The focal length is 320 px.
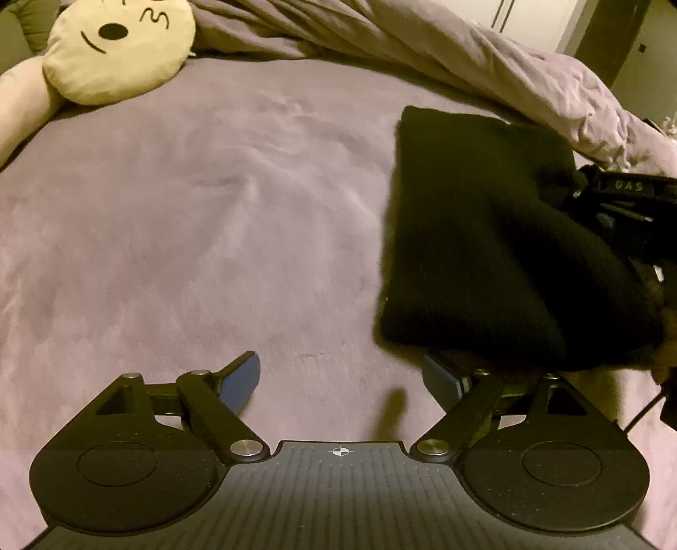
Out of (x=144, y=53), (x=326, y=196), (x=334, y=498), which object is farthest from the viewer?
(x=144, y=53)

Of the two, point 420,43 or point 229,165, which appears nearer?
point 229,165

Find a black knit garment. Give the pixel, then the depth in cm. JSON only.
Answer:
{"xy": [486, 237], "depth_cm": 19.6}

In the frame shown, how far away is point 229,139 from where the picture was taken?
0.297 m

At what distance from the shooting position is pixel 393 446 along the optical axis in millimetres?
63

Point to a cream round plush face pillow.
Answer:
[119,47]

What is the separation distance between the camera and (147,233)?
211mm

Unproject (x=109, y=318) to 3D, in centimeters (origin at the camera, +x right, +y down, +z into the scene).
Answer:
(-14.9, 2.7, 16.7)

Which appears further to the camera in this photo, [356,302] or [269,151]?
[269,151]

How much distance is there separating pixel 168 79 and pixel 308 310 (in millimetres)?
446

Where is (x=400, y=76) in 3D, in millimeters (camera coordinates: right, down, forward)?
(116, -376, 499)

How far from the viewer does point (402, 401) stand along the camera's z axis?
0.174 meters

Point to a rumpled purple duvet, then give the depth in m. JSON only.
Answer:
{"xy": [486, 54], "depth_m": 0.402}

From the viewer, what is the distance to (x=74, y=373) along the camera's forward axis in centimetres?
14.0

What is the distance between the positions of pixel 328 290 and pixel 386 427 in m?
0.096

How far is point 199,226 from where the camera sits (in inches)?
8.82

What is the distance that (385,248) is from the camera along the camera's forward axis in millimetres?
241

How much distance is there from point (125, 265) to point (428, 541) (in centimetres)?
23.5

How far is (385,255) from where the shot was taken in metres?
0.237

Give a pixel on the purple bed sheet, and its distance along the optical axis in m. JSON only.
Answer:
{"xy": [190, 220], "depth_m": 0.226}

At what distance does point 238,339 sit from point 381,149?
25.3 centimetres
